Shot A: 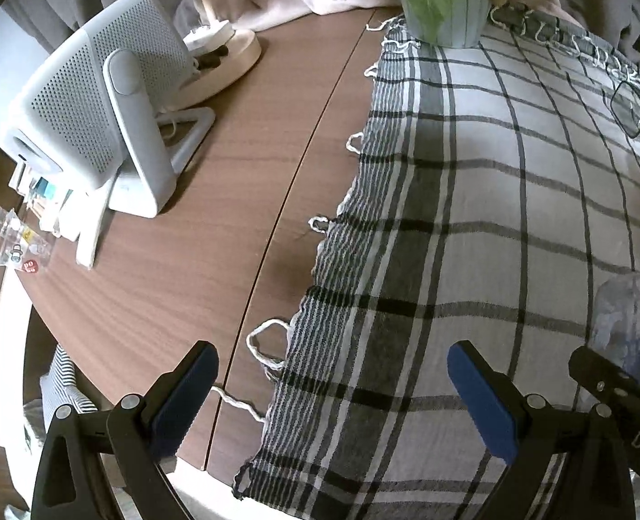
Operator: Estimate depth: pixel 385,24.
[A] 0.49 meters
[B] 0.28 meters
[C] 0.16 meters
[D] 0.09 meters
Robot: [B] 0.28 meters
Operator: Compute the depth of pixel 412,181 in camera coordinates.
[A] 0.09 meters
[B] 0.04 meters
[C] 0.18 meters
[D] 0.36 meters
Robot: [C] 0.18 meters
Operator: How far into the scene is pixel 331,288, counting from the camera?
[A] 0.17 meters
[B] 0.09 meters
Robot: [A] 0.17 meters
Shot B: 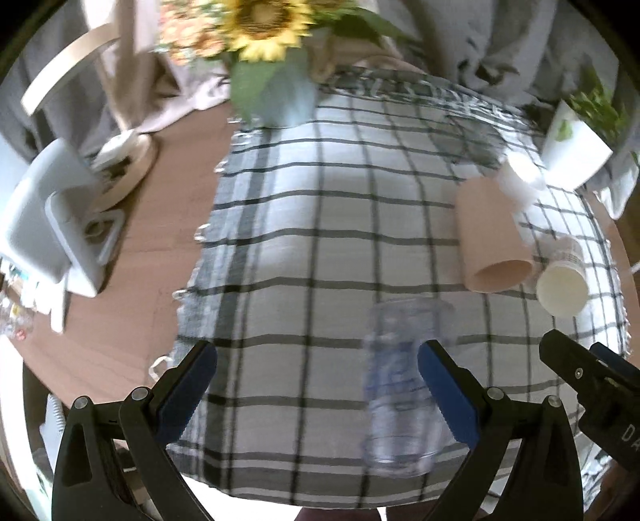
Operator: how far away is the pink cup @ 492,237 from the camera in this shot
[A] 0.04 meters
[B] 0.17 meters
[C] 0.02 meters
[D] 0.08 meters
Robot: [B] 0.17 meters
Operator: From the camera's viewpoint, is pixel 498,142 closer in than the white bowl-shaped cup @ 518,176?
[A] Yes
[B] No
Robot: [B] No
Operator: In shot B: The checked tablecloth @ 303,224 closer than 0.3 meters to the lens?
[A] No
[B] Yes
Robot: [B] Yes
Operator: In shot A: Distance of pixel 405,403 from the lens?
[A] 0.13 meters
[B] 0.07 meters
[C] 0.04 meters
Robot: [A] 0.13 meters
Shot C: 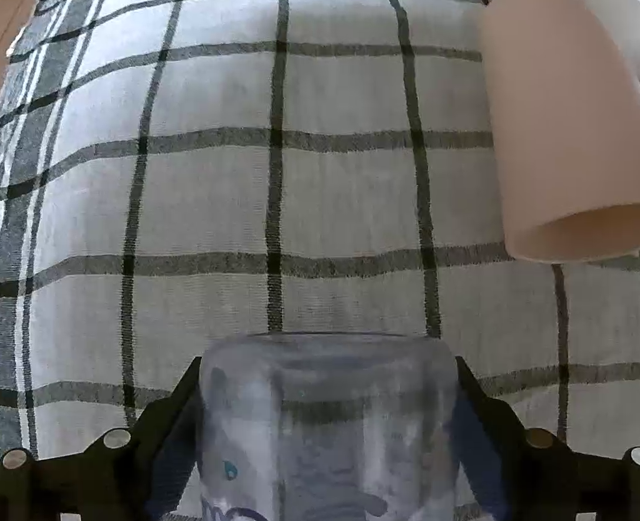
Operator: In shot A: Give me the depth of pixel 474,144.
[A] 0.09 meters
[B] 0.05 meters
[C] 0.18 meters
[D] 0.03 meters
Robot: [C] 0.18 meters
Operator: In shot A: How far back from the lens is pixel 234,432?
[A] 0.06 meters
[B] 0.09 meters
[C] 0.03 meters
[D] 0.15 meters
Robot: [D] 0.15 meters
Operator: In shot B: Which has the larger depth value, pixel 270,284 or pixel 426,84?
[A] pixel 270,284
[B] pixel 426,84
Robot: [B] pixel 426,84
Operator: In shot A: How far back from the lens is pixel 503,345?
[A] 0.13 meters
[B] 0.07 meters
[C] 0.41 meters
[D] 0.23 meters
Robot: [A] 0.13 meters
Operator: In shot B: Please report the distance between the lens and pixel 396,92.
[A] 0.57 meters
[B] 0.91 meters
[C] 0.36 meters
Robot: [C] 0.36 meters
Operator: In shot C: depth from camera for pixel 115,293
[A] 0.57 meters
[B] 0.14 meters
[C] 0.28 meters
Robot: [B] 0.14 meters
